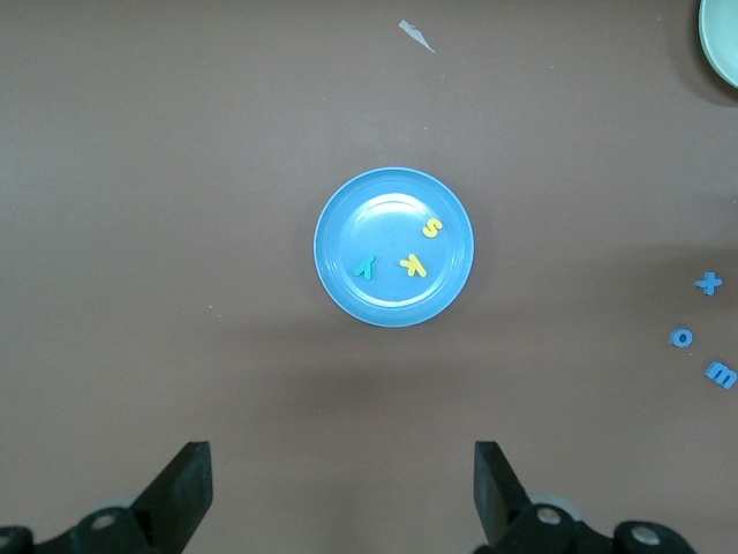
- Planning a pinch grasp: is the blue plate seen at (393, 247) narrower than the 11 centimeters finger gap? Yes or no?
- no
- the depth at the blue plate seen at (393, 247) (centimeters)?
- roughly 56.9 centimeters
